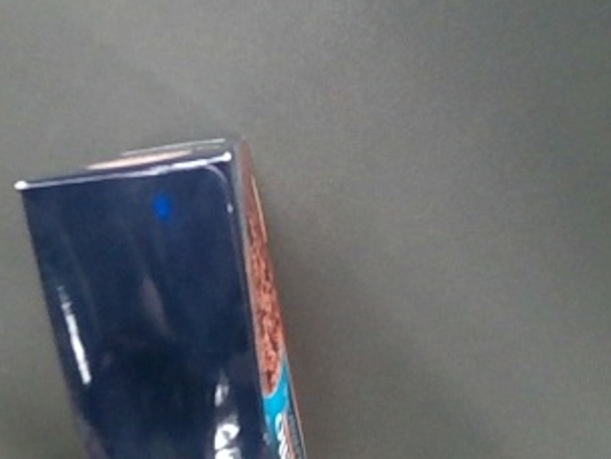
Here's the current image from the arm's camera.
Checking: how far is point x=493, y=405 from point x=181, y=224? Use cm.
It's about 15.9 cm.
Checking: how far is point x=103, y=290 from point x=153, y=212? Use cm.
It's about 1.8 cm.
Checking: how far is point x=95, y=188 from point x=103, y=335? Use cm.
It's about 2.9 cm.
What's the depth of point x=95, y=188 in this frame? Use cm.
The depth is 14.5 cm.
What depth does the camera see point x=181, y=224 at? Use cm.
Approximately 14.8 cm.
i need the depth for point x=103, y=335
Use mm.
The depth is 151 mm.
